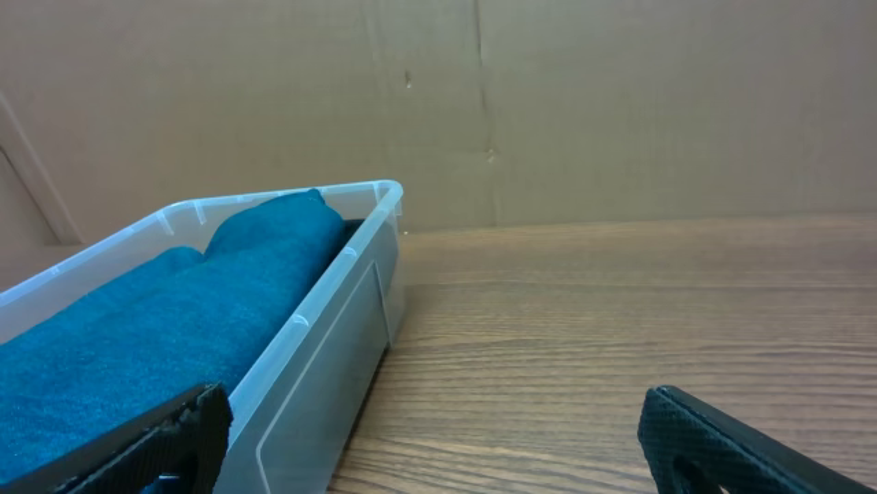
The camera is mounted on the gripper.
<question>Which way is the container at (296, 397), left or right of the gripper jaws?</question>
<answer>Left</answer>
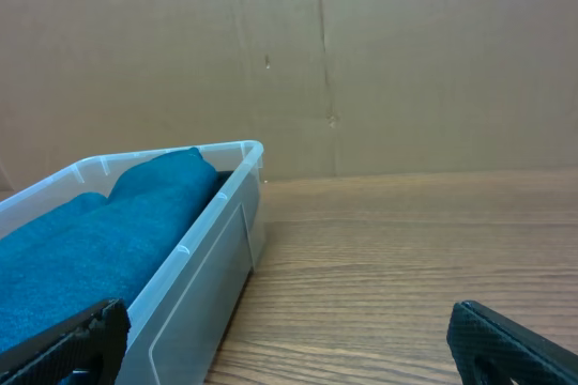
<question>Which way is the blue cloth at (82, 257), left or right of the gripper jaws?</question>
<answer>Left</answer>
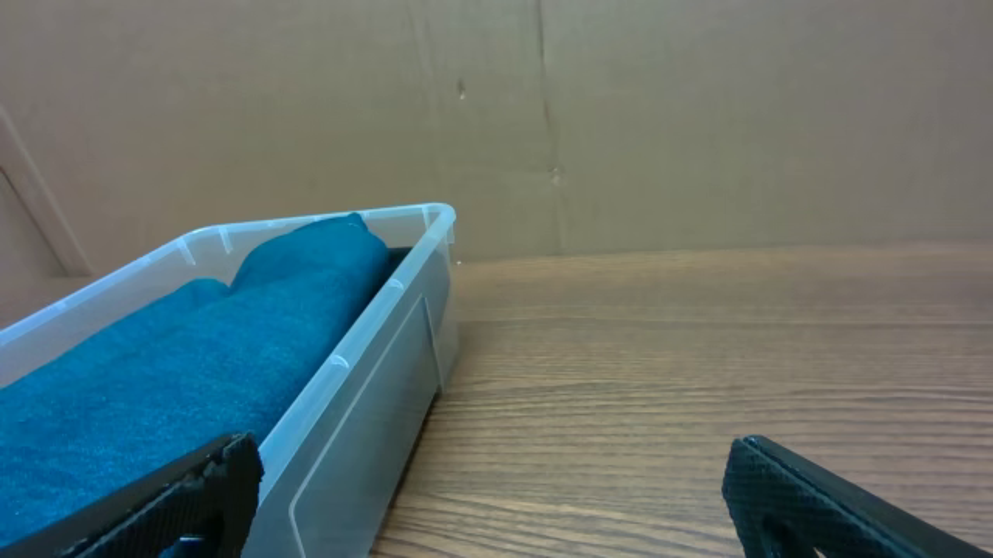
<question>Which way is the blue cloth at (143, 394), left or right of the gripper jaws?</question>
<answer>Left</answer>
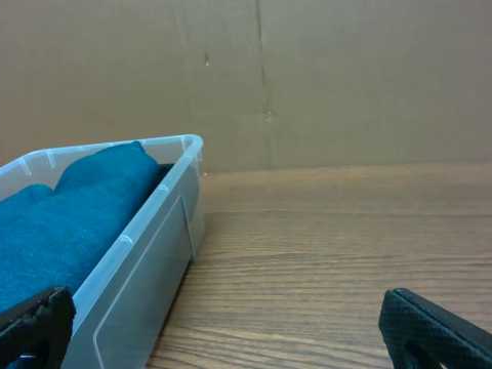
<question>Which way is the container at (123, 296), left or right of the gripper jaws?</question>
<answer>Left</answer>
